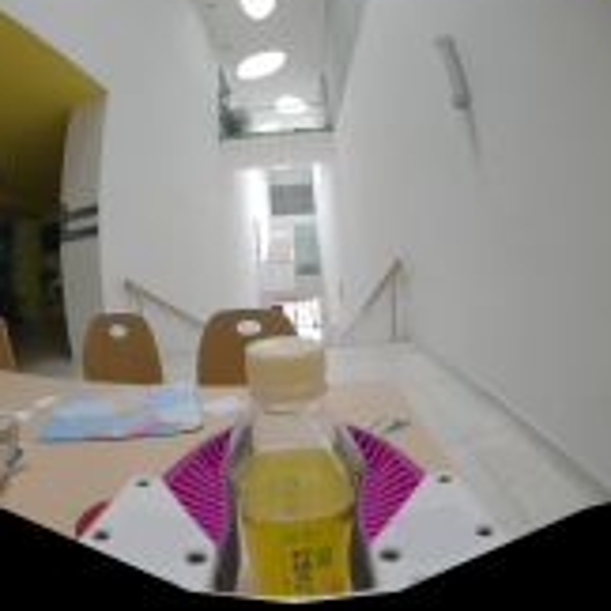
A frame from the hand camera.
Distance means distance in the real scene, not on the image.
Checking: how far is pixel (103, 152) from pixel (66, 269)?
~4.9 ft
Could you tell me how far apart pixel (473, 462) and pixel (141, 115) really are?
~16.7 ft
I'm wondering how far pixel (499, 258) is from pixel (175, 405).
~6.7 ft
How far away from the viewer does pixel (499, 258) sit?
~6.0 ft
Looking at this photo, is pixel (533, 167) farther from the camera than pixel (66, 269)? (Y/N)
N
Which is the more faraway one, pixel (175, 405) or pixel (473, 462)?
pixel (473, 462)
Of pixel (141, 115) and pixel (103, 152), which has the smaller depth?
pixel (103, 152)
